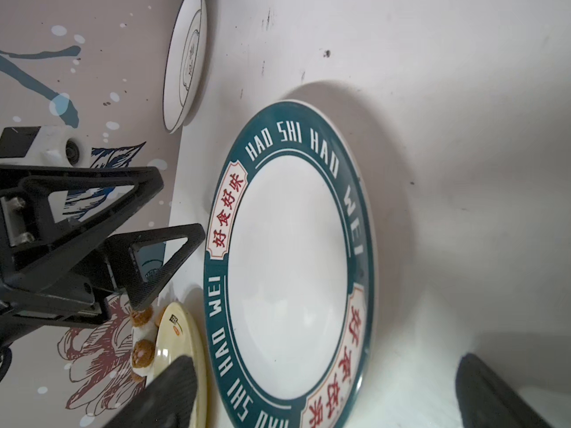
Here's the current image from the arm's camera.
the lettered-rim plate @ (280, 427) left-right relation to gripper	left
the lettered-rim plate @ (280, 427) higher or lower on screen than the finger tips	lower
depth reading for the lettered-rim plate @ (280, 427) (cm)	15
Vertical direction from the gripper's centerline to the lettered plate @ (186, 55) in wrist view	up
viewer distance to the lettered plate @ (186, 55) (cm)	41
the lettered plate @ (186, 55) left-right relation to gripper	left
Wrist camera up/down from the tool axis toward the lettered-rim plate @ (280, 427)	down
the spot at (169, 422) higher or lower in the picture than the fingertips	lower
